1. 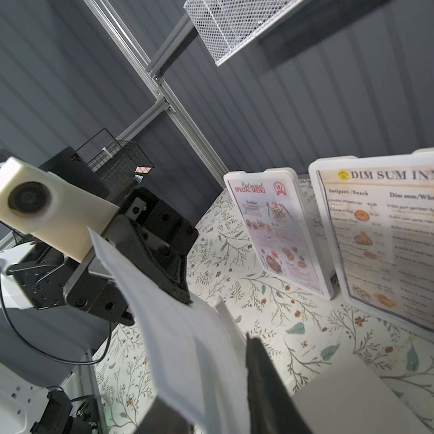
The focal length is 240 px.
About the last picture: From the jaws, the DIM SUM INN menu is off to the right as seen in the photo.
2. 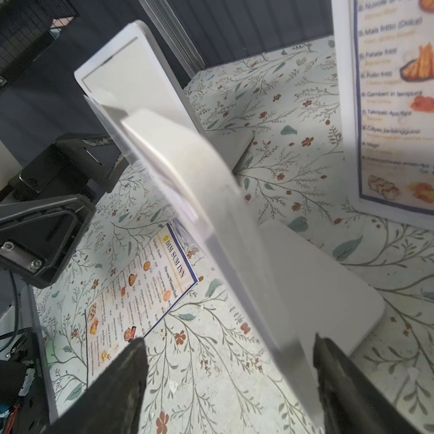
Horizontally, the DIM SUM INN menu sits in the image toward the left.
